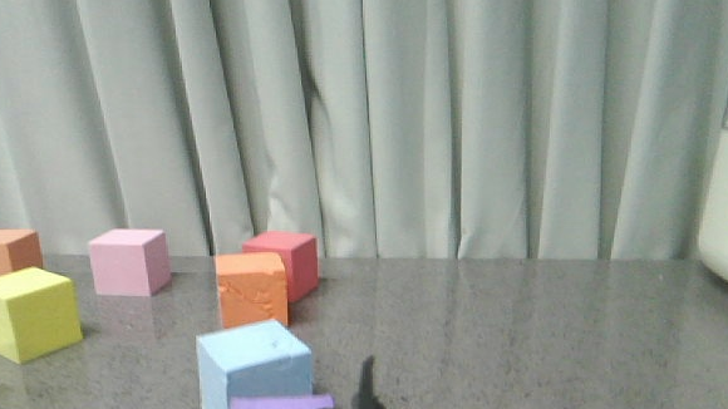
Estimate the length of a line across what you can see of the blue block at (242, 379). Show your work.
True size: about 8.0 cm
Edges: (201, 389), (311, 364)
Size in the image = sqrt((311 - 201)^2 + (389 - 364)^2) = 113 px
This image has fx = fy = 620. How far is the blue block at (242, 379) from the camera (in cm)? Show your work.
Distance from the camera = focal length * true size / size in the image = 620 * 8.0 / 113 = 43.9 cm
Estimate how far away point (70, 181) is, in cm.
81.3
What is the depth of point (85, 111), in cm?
78.7
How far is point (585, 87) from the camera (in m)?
0.710
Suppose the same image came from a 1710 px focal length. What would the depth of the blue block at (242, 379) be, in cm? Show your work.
Distance from the camera = focal length * true size / size in the image = 1710 * 8.0 / 113 = 121.1 cm
